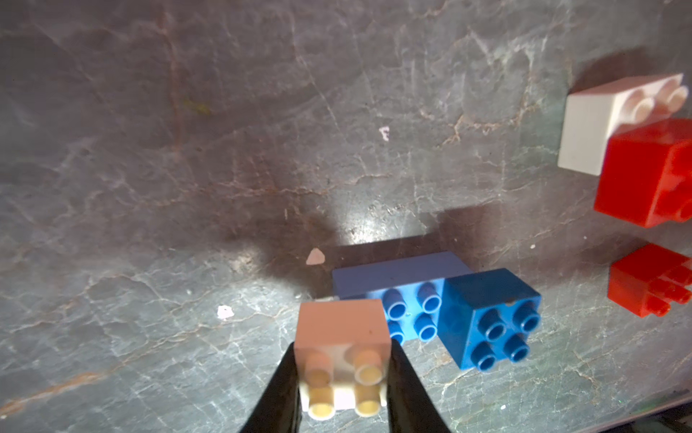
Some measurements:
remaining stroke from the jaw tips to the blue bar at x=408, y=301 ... 1.9 cm
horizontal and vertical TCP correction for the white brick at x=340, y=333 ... left: 0.1 cm, up: 1.6 cm
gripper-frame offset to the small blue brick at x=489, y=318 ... right: 5.7 cm, up: 1.2 cm, forward: 0.5 cm
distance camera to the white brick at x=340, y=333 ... 8.4 cm
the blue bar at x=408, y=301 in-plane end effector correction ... right: 2.9 cm, up: 0.7 cm
